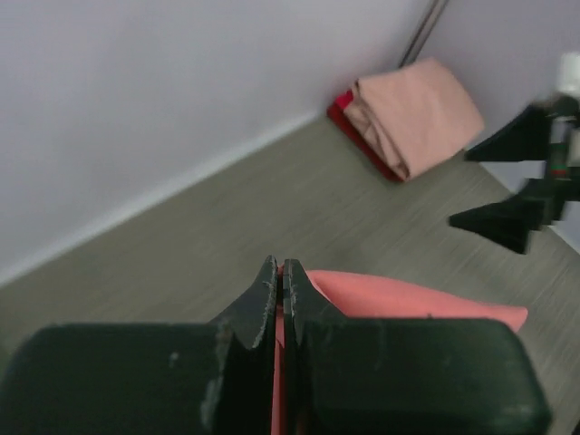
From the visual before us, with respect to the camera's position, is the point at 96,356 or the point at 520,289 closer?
the point at 96,356

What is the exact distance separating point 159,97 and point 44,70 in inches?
5.51

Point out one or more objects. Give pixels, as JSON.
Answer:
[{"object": "red cloth", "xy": [408, 297]}]

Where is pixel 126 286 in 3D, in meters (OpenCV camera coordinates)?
(-0.250, 0.102, 0.538)

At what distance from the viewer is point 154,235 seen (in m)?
0.584

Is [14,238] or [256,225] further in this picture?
[256,225]

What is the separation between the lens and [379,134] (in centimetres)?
68.5

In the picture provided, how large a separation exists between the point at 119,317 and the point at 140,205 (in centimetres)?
18.7

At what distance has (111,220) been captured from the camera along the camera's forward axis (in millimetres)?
579

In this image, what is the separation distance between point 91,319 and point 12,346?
0.326ft

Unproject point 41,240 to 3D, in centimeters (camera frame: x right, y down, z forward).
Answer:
(-36.8, 3.1, 51.9)

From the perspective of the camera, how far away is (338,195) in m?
0.684

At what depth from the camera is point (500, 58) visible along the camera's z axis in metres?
0.711

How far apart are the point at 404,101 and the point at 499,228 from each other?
1.451 ft

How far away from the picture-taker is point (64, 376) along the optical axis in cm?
3.1

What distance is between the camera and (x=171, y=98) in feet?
1.568

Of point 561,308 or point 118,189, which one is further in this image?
point 561,308

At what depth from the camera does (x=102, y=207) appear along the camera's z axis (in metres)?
0.554
